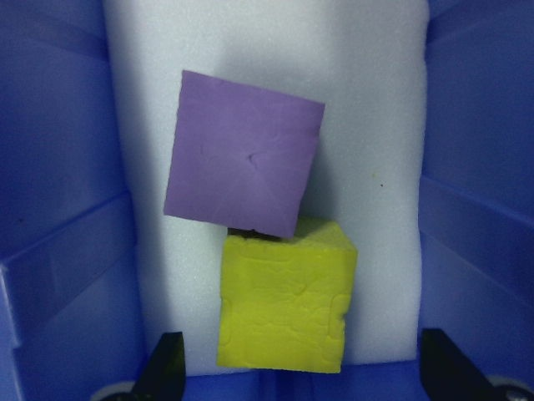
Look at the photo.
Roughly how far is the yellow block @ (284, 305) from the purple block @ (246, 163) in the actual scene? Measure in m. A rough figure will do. Roughly 0.07m.
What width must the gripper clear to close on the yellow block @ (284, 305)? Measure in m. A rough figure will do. Roughly 0.06m.
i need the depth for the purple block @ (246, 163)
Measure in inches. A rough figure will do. Roughly 6in.
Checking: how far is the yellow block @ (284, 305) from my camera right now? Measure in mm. Roughly 174mm.
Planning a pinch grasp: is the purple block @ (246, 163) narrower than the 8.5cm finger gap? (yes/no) Yes.
